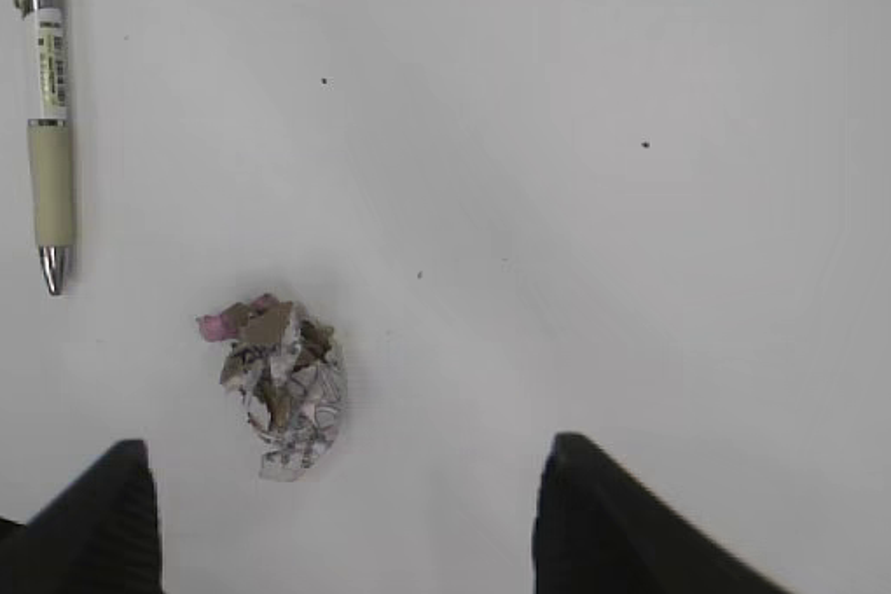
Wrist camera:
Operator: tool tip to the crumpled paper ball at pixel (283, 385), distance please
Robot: 0.147 meters
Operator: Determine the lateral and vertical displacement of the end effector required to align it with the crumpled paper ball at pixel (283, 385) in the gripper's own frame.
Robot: left 0.016 meters; down 0.066 meters
